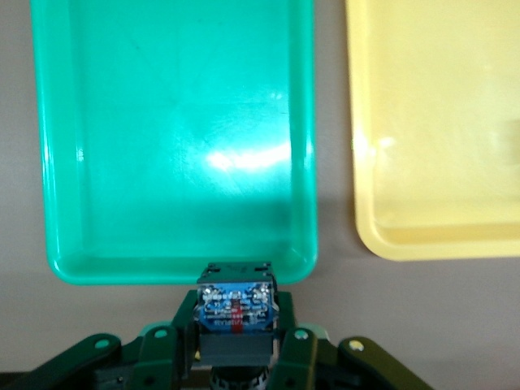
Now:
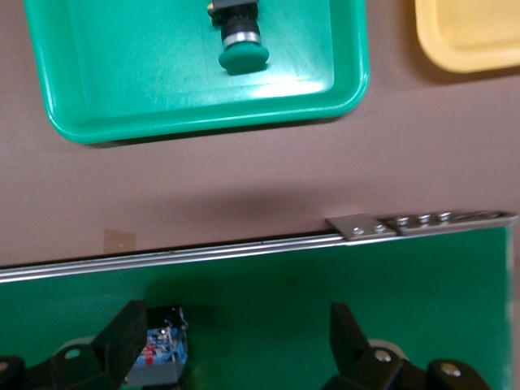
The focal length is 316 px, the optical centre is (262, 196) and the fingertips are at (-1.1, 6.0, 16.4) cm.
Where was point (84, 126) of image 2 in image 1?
[78, 269]
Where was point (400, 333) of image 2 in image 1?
out of view
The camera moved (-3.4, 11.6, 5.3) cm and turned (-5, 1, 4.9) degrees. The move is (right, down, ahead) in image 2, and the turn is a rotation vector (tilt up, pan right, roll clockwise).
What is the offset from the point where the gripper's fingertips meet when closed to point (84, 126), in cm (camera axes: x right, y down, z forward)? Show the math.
Match in image 1: (78, 269)
Lens distortion: small
Corrected for the turn = (78, 269) rotated by (5, -1, -4.9) degrees = (80, 257)
Parallax in y = 257 - 126 = 131 px
Pixels from centre = 257 - 196 = 61 px
Depth = (focal length × move down - pixels from centre × move ahead) / parallax = (316 × 11.6 - 61 × 5.3) / 131 = (3665.6 - 323.3) / 131 = 3342.3 / 131 = 25.5 cm
Right of the camera ≈ -14.4 cm
Down from the camera ≈ -5.8 cm
Offset = (right, down, depth) - fingertips = (-14.4, -5.8, 25.5) - (-1.1, 6.0, 16.4) = (-13.3, -11.8, 9.1) cm
Would the fingertips close on that exact spot? no
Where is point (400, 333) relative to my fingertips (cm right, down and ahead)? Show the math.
Match in image 1: out of view, so can't triangulate
Depth ≈ 21.7 cm
Right of the camera ≈ 9.7 cm
Down from the camera ≈ 9.5 cm
Offset = (right, down, depth) - fingertips = (9.7, 9.5, 21.7) - (-1.1, 6.0, 16.4) = (10.8, 3.5, 5.3) cm
Would the fingertips close on that exact spot? no
